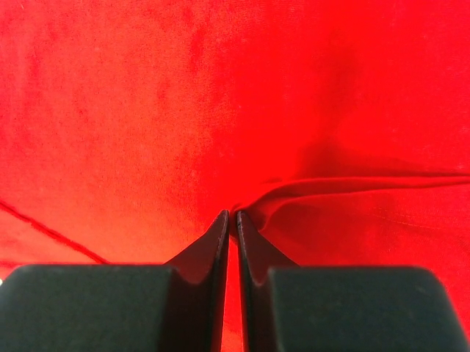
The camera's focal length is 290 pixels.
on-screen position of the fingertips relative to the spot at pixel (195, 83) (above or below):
below
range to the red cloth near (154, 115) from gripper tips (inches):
3.1
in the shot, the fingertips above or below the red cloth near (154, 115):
below
